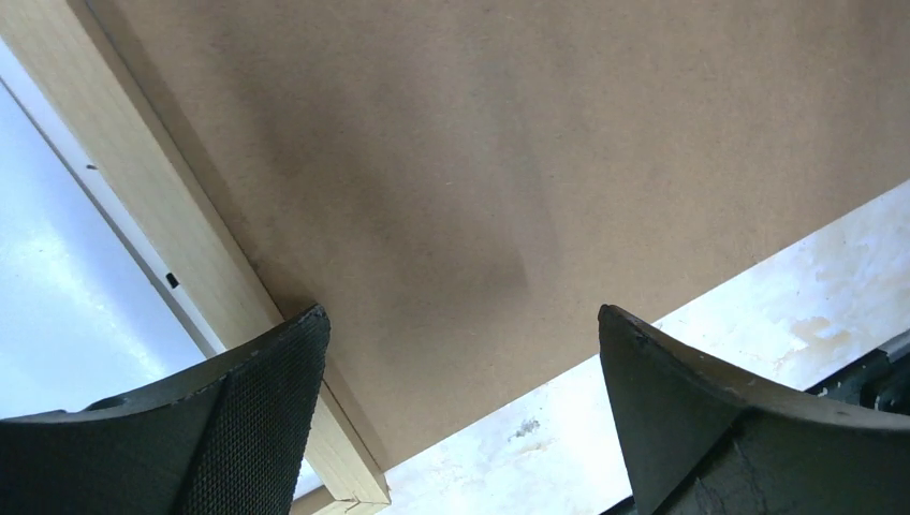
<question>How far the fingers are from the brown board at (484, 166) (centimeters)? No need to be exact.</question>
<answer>Distance is 5 centimeters.</answer>
